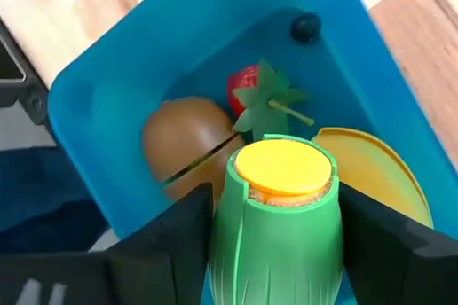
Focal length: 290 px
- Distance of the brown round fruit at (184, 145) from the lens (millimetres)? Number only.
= 134
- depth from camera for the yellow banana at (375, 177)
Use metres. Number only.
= 0.125
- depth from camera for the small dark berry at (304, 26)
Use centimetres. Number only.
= 14.4
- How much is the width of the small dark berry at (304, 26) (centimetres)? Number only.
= 1.5
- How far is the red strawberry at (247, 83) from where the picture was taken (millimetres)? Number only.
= 134
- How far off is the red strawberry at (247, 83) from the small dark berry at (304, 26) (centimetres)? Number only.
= 4.4
